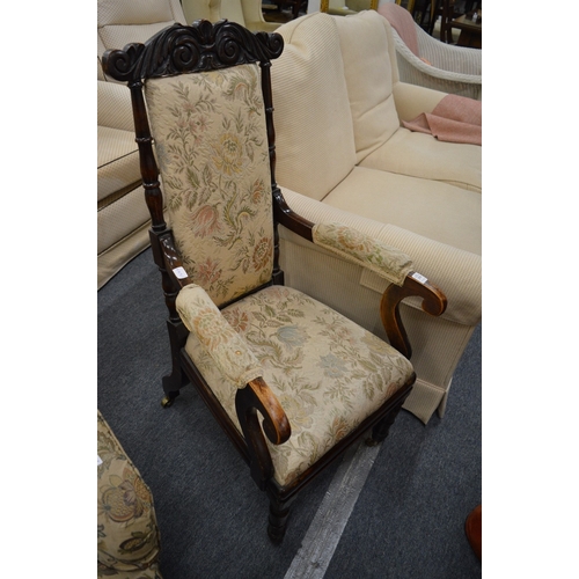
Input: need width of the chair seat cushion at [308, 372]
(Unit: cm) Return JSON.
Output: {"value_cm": 43.8}
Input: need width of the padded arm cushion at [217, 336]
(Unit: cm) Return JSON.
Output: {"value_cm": 6.8}
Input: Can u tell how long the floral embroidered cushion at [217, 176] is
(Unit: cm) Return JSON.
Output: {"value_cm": 53.6}
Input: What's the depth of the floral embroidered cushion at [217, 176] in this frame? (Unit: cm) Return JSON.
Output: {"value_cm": 116.8}
